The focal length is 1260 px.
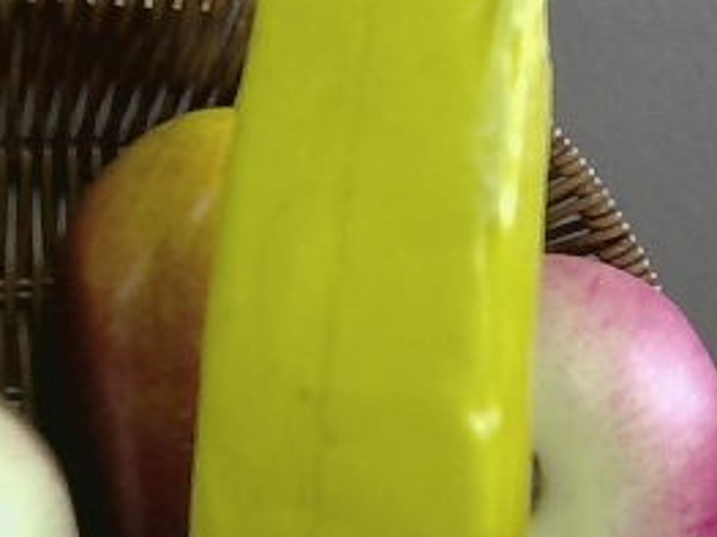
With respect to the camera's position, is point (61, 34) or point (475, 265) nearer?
point (475, 265)

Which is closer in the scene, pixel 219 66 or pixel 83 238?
pixel 83 238

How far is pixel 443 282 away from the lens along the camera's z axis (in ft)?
0.422

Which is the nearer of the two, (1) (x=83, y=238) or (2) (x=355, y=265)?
(2) (x=355, y=265)

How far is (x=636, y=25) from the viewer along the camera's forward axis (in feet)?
1.156

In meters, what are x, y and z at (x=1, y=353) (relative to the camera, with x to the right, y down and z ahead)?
(-0.079, 0.019, 0.279)

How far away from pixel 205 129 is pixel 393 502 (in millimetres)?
142

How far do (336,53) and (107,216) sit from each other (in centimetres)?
12.1

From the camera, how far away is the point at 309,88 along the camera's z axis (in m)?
0.139

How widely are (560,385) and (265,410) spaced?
0.119 m

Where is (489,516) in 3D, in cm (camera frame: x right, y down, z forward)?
(1.2, 2.4, 12.7)

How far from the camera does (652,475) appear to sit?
0.241 meters

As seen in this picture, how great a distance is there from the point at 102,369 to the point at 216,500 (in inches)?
4.50

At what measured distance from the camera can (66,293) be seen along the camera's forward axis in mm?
252

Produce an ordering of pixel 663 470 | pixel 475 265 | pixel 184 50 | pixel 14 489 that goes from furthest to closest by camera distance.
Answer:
pixel 184 50 > pixel 663 470 > pixel 14 489 > pixel 475 265

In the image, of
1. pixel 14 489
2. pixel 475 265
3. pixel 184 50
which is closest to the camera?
pixel 475 265

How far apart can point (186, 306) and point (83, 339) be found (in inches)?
0.93

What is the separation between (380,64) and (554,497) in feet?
0.422

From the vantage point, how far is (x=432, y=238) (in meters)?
0.130

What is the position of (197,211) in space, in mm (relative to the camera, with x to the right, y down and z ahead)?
(-31, -11, 244)

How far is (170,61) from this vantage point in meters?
0.272

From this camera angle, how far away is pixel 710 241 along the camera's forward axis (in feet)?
1.187

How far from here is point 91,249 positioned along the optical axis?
248 mm
